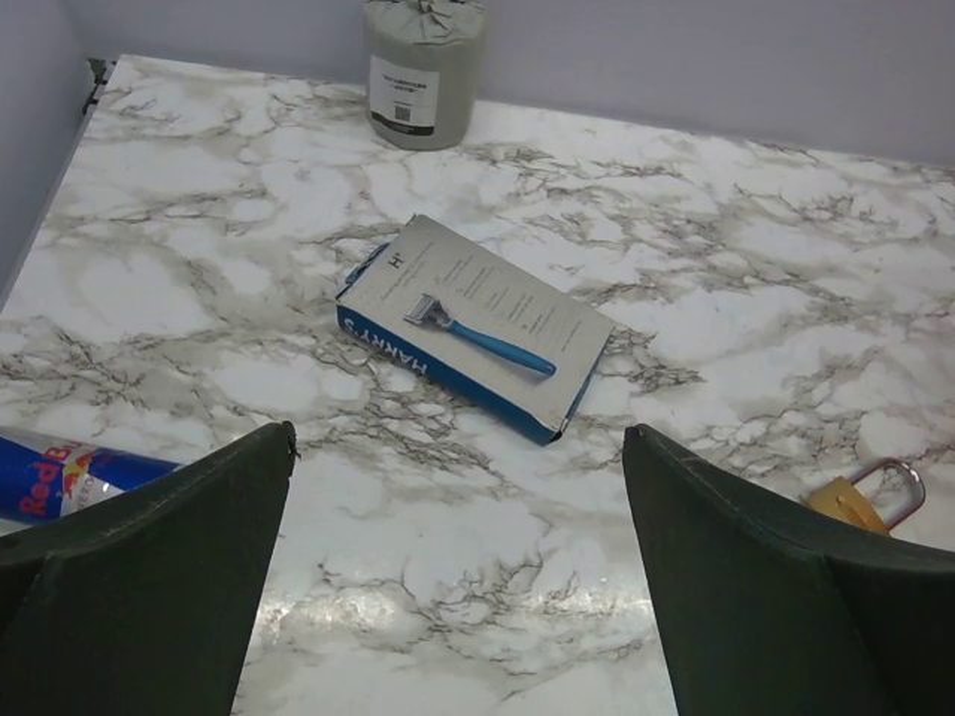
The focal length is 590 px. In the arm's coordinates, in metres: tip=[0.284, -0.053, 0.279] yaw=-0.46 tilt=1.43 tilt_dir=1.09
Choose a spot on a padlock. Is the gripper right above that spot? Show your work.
Padlock: at (837, 498)
Going straight down, the gripper lands at: (400, 611)
Error right in the picture ~ 0.327 m
Error up in the picture ~ 0.085 m
Picture right, in the arm's axes = (cos(yaw), sin(yaw)) = (cos(-0.46), sin(-0.46)) = (0.896, -0.444)
Picture up, in the arm's axes = (-sin(yaw), cos(yaw)) = (0.444, 0.896)
Move = error right * picture right + error up * picture up = 0.327 * (0.896, -0.444) + 0.085 * (0.444, 0.896) = (0.331, -0.069) m
Goal = tip + move = (0.284, -0.053) + (0.331, -0.069) = (0.615, -0.122) m
Distance to move = sqrt(0.331**2 + (-0.069)**2) = 0.338 m
Lined up (within 0.02 m)? 0.338 >= 0.02, so no
